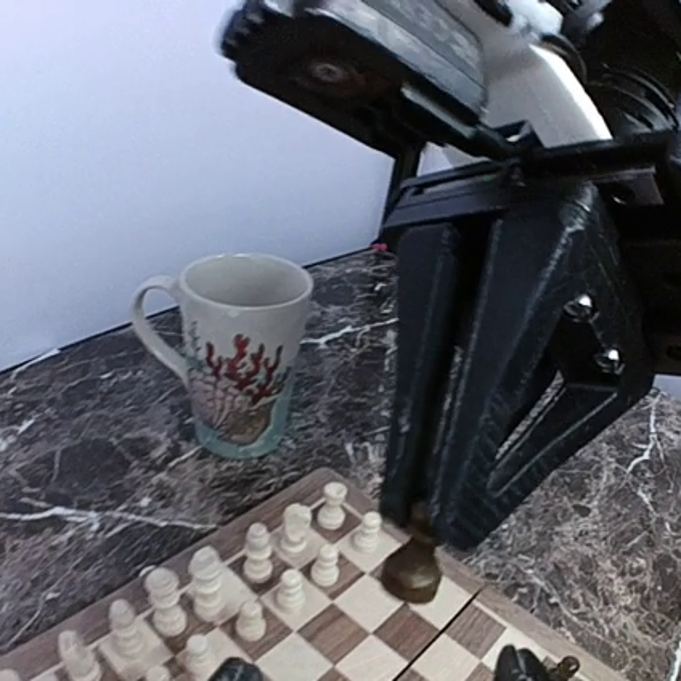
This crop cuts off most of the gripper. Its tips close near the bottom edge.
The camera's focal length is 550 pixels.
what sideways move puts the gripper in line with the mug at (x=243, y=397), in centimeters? Something like 9.1 cm left.
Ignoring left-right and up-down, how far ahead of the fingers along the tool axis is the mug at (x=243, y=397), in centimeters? About 28.3 cm.
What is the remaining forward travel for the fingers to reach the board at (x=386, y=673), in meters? 0.122 m from the fingertips.
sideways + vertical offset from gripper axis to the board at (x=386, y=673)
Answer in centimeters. Move 0.7 cm right and 16.4 cm down.
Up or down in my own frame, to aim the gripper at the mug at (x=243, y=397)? It's down in the gripper's frame.
